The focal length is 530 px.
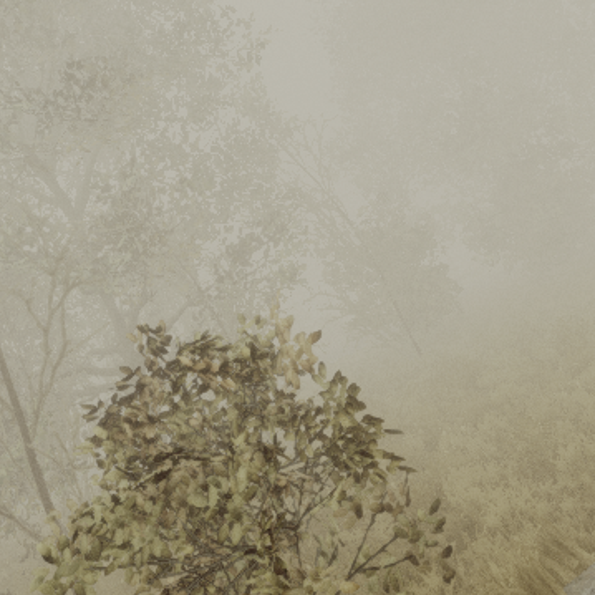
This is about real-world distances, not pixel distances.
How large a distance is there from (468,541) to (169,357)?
1208 centimetres

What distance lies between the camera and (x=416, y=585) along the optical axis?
4.95 meters

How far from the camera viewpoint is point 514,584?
4.46 m

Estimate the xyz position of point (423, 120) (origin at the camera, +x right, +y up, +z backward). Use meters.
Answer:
(6.66, 9.84, -29.21)

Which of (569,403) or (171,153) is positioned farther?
(171,153)

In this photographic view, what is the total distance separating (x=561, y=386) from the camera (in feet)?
33.2

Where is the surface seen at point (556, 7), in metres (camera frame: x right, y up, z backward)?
(12.43, 14.35, -26.40)

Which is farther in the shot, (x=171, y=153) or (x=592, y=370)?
(x=171, y=153)

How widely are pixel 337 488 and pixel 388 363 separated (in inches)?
548

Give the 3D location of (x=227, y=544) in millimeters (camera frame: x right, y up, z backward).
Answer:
(-661, -2084, -4954)

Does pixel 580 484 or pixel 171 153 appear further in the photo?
pixel 171 153

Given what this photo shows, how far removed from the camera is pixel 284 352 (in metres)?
4.57

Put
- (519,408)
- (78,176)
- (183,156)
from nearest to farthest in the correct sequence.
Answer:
(519,408), (183,156), (78,176)

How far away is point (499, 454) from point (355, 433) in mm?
4292

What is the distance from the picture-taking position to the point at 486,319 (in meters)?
21.4

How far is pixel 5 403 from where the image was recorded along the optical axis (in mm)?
7905

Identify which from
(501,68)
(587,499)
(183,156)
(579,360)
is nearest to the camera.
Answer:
(587,499)

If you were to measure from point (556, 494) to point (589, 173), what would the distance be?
2430 centimetres

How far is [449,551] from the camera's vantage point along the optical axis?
5.30 meters

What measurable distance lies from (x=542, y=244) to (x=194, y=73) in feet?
51.6

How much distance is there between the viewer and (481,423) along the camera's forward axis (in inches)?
374

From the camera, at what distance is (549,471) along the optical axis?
7.40 m

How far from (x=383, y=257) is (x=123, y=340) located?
424 inches
